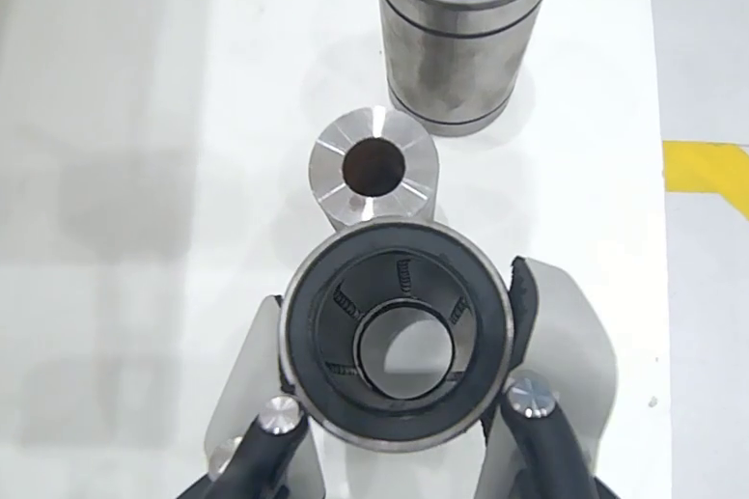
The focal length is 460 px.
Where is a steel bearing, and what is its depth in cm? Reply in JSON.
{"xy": [395, 334], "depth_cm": 15.2}
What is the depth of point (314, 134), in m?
0.188
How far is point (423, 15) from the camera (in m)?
0.124
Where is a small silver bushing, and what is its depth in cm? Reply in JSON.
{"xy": [374, 168], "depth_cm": 13.5}
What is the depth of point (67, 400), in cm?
17.7
